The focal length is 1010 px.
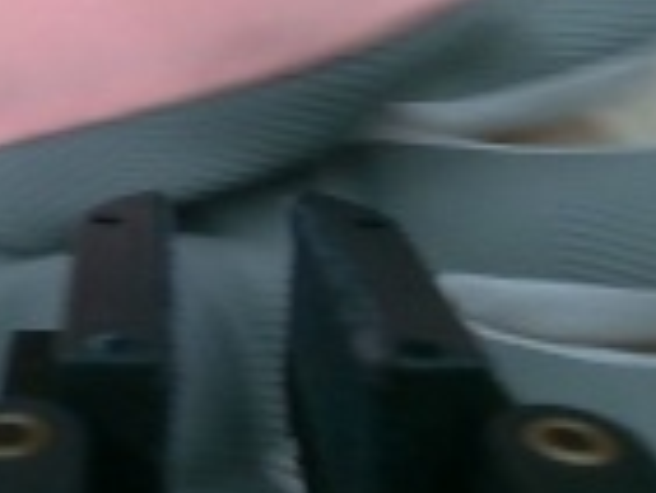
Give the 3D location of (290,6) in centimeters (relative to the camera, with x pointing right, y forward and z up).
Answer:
(-0.5, 13.9, 3.3)

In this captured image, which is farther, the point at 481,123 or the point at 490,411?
the point at 481,123

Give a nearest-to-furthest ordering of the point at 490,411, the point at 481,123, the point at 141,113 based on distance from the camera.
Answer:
the point at 490,411
the point at 141,113
the point at 481,123

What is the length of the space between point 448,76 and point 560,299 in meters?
0.04

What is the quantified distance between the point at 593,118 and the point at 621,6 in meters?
0.03

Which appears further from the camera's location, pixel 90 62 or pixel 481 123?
pixel 481 123

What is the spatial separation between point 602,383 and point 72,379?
0.08 metres

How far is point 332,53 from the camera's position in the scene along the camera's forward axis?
0.455ft

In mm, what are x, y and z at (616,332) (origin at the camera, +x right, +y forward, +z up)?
(37, 145, -11)

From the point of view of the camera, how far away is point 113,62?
137 millimetres

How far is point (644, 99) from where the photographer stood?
18.8cm

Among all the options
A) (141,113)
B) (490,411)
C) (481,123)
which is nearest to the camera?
(490,411)

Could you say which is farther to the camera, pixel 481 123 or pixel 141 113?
pixel 481 123

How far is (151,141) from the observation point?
0.445ft

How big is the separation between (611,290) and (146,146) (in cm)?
6.4

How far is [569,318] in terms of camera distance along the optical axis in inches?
5.68

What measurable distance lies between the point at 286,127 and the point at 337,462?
6.4cm

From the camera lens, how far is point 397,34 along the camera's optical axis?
0.460 feet

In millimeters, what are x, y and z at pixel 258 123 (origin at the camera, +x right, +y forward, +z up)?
(-10, 138, 17)

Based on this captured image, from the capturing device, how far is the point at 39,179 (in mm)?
133

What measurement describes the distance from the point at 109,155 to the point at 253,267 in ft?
0.08

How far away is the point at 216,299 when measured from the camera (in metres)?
0.12

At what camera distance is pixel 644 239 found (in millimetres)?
142
